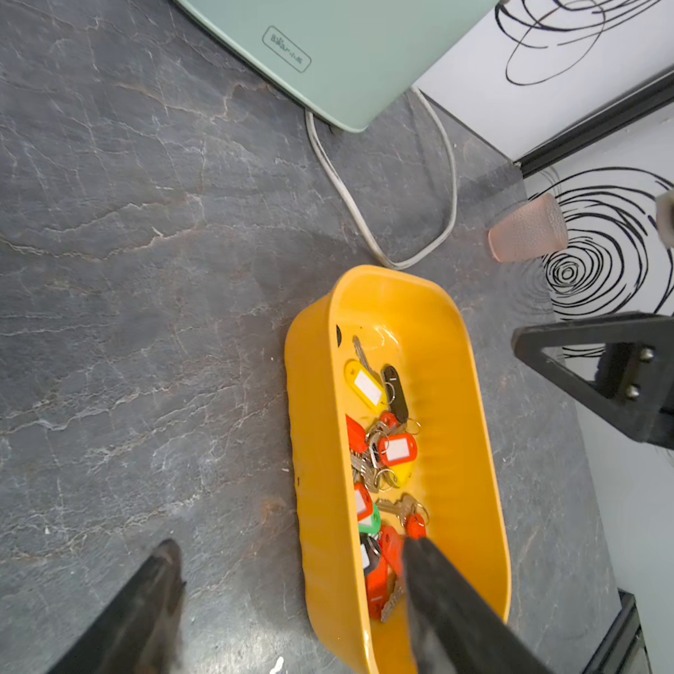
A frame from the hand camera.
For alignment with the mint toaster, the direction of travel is right.
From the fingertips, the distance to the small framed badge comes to 31.2 cm.
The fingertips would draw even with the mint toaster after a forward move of 28.0 cm.
